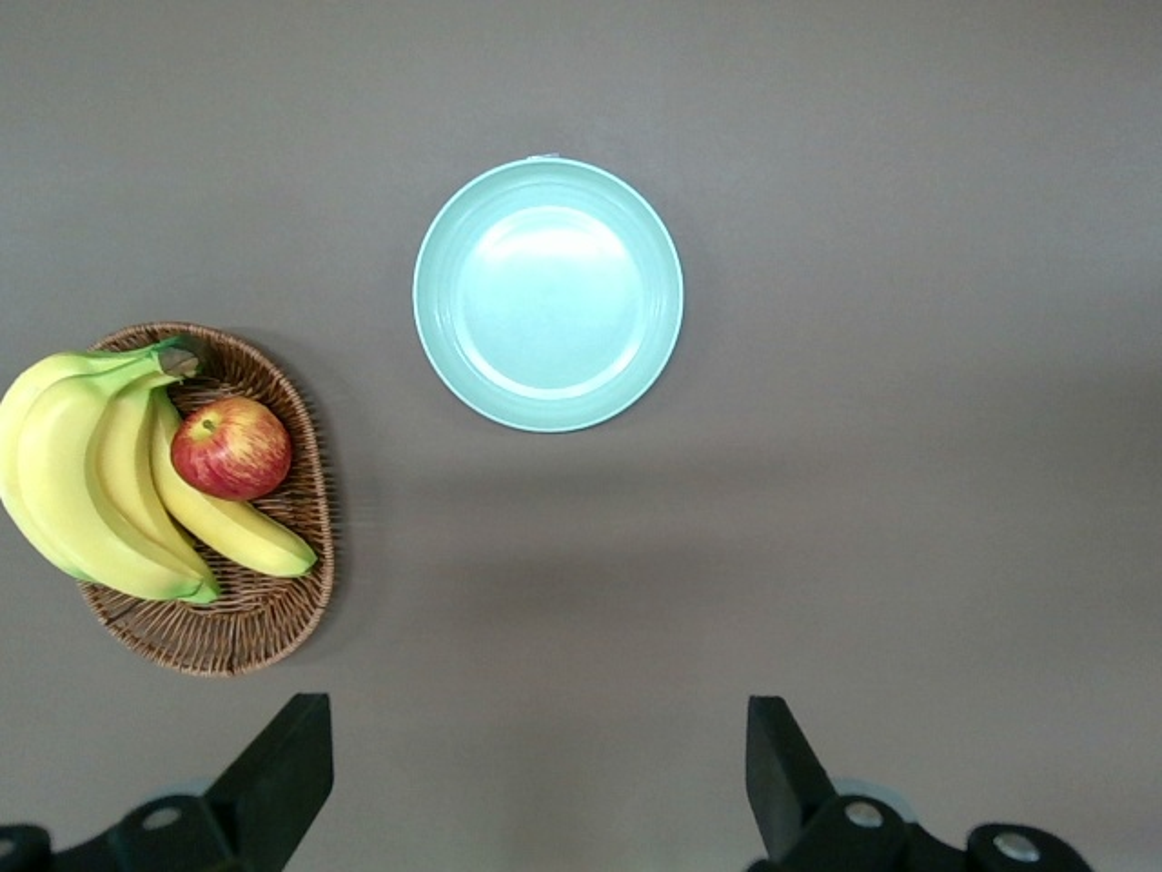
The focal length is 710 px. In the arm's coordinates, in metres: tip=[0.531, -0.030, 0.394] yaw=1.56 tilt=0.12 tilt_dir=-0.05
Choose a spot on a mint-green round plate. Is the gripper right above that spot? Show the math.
Mint-green round plate: pixel (551, 293)
Going straight down, the gripper lands at: (575, 421)
Gap right in the image ≈ -0.017 m
Gap up in the image ≈ 0.096 m
Image right, in the arm's axes = (cos(yaw), sin(yaw)) = (cos(1.56), sin(1.56)) = (0.011, 1.000)
Image up, in the arm's axes = (-sin(yaw), cos(yaw)) = (-1.000, 0.011)
Move = gap right × image right + gap up × image up = -0.017 × (0.011, 1.000) + 0.096 × (-1.000, 0.011) = (-0.096, -0.016) m
New position = tip + move = (0.531, -0.030) + (-0.096, -0.016) = (0.435, -0.046) m
Length of the move = √((-0.096)² + (-0.016)²) = 0.097 m
Lined up (within 0.02 m)? 0.097 ≥ 0.02, so no
